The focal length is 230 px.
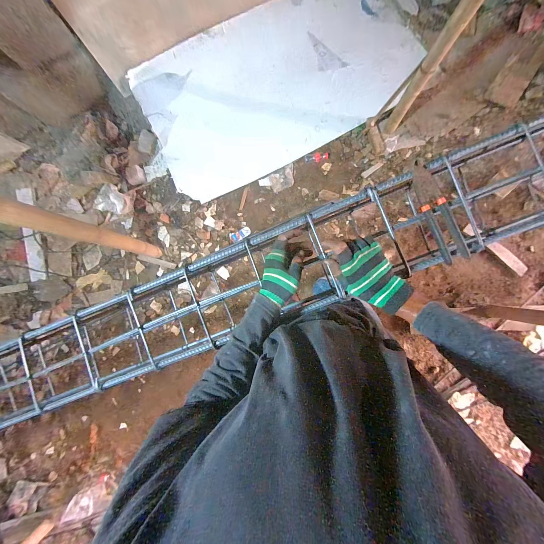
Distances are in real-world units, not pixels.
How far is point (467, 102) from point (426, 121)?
0.780ft

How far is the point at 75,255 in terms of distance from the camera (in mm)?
1610

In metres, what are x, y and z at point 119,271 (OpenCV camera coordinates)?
(-1.049, -0.001, 1.601)

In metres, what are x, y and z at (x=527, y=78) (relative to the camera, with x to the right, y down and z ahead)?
(1.442, -1.092, 1.314)

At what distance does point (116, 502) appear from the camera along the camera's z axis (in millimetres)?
217

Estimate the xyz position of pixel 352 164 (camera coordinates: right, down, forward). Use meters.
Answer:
(0.503, -0.668, 1.452)

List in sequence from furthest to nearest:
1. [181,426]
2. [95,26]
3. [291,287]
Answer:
[95,26]
[291,287]
[181,426]

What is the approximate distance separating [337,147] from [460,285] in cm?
109.7

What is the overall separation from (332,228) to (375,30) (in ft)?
4.249

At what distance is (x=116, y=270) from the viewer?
1607mm

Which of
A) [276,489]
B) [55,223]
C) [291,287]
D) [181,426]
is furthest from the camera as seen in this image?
[55,223]

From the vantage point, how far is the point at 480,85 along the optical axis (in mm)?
1341

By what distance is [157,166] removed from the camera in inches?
63.38

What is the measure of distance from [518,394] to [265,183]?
56.83 inches

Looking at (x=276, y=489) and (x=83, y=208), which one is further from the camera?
(x=83, y=208)

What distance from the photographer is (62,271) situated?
1602mm

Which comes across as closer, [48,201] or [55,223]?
[55,223]

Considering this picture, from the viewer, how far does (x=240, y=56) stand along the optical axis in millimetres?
1558

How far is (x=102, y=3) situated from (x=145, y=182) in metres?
0.880

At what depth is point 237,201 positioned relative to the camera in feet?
4.945

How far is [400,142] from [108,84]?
1923mm

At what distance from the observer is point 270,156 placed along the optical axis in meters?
2.230

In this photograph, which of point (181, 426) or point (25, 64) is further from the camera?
point (25, 64)
